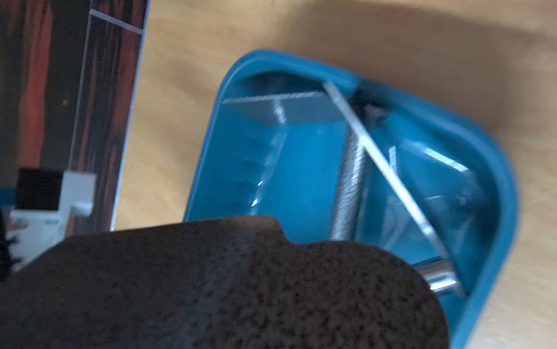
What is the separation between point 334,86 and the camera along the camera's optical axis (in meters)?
0.20

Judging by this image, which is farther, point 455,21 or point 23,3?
point 23,3

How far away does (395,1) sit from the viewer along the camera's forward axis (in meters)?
0.25

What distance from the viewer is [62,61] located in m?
0.52

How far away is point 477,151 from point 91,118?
58.9 centimetres

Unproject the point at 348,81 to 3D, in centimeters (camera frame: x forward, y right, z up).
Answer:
(19.6, 4.7, 5.7)

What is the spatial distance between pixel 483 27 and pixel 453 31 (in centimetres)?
2.1

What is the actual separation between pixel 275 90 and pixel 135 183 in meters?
0.34

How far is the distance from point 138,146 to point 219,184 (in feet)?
0.91

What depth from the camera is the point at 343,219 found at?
225mm

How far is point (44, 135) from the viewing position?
537mm

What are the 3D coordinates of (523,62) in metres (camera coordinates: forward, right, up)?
(0.187, 0.169, 0.073)

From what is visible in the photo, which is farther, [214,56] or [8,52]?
[8,52]

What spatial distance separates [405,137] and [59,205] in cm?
26.4

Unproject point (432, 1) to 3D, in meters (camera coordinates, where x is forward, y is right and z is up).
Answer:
(0.228, 0.123, 0.128)

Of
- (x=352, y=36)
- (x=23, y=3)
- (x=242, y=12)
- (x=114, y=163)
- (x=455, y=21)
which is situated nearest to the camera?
(x=455, y=21)

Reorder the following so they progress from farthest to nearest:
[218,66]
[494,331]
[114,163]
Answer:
[114,163]
[218,66]
[494,331]

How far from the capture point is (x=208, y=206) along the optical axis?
0.29 m

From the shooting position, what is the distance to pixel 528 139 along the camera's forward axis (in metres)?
0.18

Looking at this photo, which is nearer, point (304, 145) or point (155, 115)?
point (304, 145)

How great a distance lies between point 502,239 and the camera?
0.14 meters

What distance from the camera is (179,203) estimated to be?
1.455ft

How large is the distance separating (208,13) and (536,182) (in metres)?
0.39
